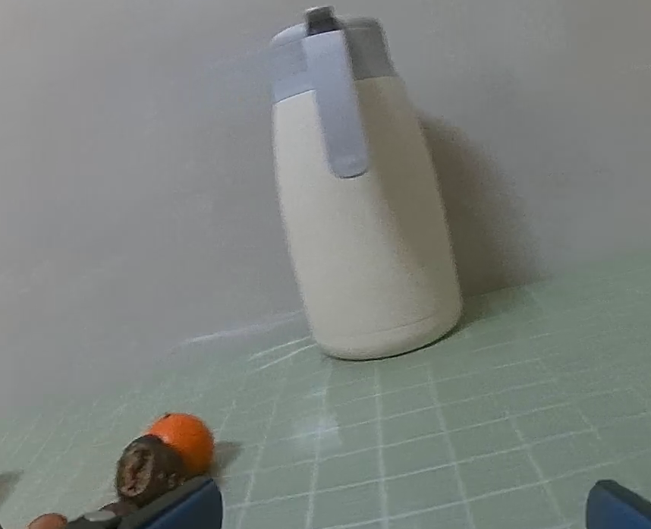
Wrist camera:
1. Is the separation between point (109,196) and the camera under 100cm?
Yes.
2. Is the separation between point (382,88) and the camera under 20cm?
No.
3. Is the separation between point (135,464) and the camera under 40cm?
Yes.
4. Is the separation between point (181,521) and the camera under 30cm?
Yes.
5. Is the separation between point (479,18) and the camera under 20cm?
No.
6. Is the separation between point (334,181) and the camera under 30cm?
No.
